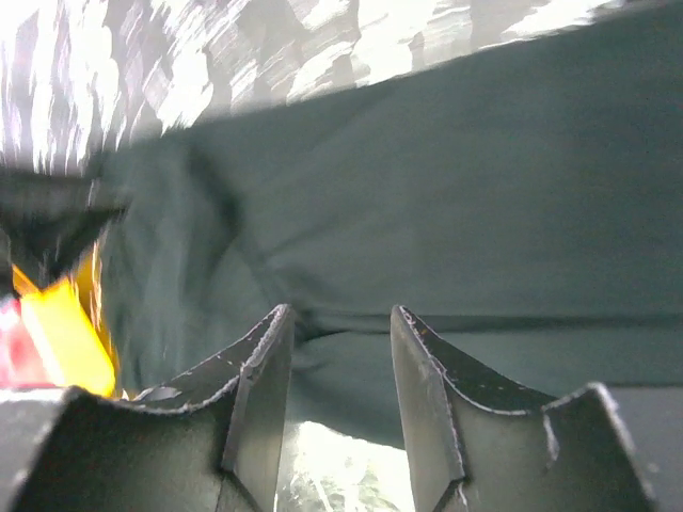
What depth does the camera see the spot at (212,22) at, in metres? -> 0.362 m
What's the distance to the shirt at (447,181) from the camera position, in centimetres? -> 26.3 cm
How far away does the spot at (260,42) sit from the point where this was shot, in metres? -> 0.336 m
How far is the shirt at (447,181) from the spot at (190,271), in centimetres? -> 24.7 cm
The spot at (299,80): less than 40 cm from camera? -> yes
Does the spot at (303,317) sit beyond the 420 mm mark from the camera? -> no
